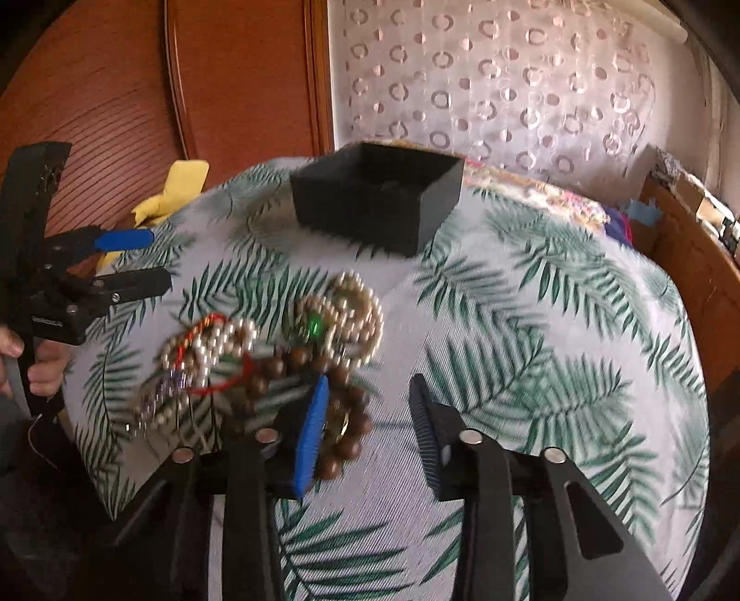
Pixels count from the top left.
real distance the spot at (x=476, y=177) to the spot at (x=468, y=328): 116.4 cm
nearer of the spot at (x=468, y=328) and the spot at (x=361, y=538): the spot at (x=361, y=538)
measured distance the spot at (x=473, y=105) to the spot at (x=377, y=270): 199.4 cm
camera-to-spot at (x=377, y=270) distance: 21.8 cm
